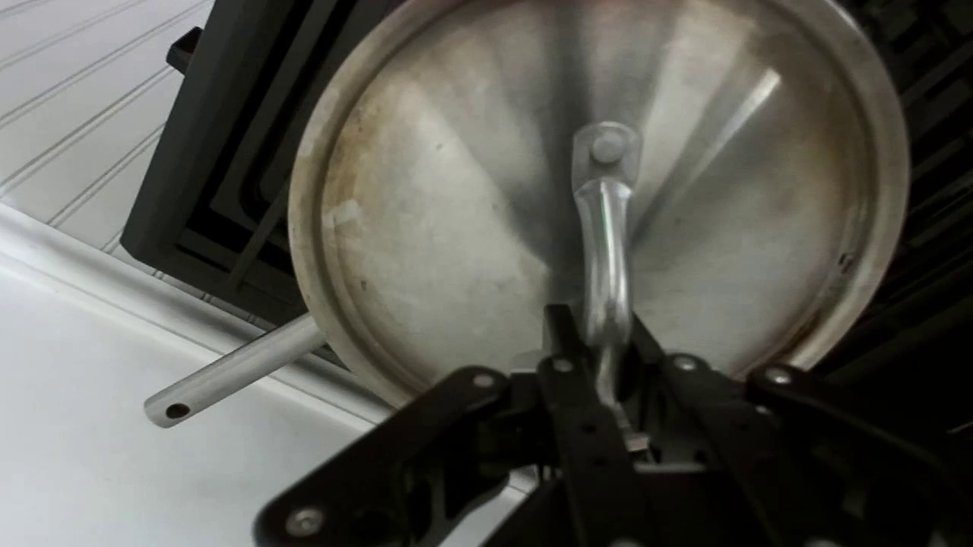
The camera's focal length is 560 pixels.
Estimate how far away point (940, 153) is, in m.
0.335
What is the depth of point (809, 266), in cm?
16.9
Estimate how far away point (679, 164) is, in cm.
15.5
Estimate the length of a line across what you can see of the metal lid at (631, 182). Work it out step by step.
Real size ≈ 17.6 cm
Endpoints: (289, 212), (906, 158)
Apparent size = sqrt((906 - 289)^2 + (212 - 158)^2) = 619 px
